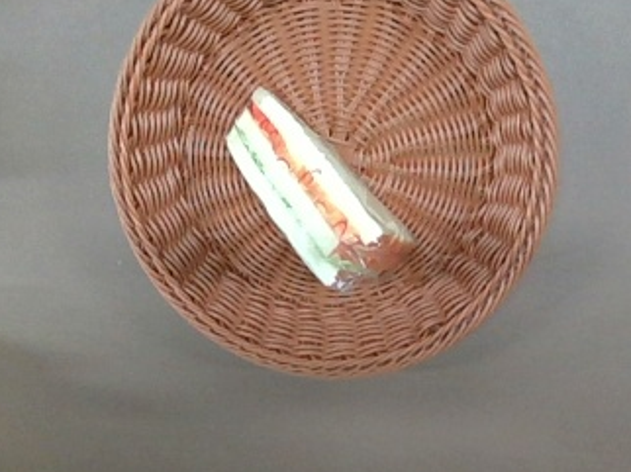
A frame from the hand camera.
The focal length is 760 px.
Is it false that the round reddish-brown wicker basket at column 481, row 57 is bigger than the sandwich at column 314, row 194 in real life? No.
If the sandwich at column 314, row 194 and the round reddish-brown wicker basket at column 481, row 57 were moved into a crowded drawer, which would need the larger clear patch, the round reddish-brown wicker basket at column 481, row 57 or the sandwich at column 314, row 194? The round reddish-brown wicker basket.
